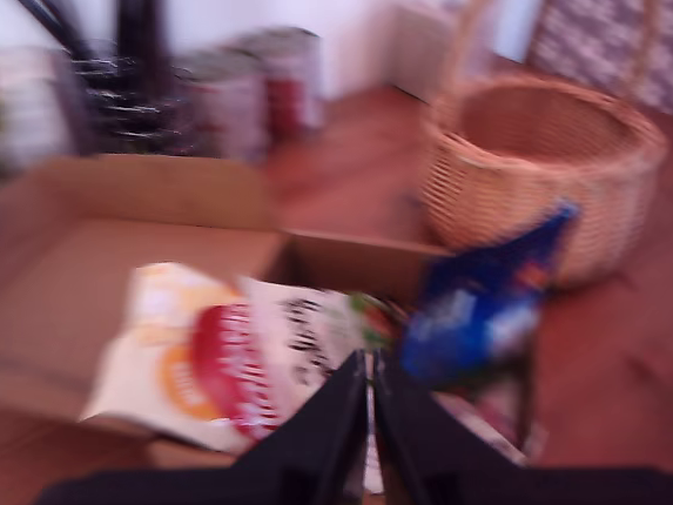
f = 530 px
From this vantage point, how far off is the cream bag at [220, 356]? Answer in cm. 31.0 cm
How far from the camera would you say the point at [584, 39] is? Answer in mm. 774 mm
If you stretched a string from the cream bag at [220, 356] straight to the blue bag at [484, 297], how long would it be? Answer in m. 0.153 m
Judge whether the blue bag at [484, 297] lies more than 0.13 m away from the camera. yes
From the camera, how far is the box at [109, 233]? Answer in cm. 44.2 cm
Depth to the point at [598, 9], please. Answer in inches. 29.4 in
